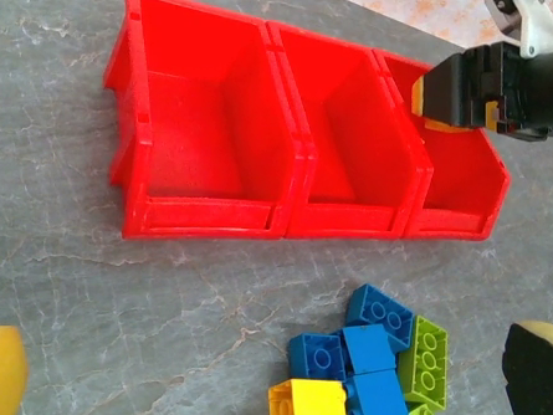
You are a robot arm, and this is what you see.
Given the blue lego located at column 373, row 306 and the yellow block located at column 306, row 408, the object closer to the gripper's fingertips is the yellow block.
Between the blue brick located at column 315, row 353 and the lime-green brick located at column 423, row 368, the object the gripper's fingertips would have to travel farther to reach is the lime-green brick.
